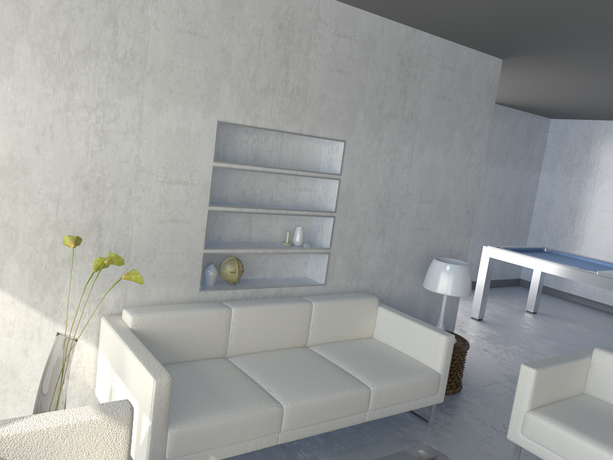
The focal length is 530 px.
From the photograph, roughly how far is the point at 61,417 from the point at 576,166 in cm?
738

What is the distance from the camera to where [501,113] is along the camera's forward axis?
6998mm

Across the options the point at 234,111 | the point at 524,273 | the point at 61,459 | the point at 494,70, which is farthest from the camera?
the point at 524,273

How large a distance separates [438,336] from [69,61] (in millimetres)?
2498

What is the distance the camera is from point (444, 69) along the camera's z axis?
154 inches

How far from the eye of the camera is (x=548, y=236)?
7.67 metres

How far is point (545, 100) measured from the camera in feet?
20.0

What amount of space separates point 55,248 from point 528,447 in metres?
2.64

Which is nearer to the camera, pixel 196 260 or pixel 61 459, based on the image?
pixel 61 459

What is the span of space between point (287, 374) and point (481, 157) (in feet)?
8.31

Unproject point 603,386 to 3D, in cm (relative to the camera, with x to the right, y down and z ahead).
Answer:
(173, 91, 308)

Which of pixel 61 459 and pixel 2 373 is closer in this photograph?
pixel 61 459

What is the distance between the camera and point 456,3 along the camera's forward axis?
3005 millimetres

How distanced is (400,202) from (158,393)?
2.34 meters

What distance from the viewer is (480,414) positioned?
3549 millimetres

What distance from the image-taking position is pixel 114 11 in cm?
254

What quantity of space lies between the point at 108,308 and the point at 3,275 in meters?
0.53

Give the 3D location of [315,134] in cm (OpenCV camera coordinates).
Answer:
(5, -60, 335)

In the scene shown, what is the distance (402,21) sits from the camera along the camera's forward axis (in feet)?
11.5

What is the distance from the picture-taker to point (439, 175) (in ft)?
13.4

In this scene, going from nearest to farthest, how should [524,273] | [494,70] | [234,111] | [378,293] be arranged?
1. [234,111]
2. [378,293]
3. [494,70]
4. [524,273]

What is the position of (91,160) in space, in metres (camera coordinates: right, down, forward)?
(-1.06, -0.34, 2.62)
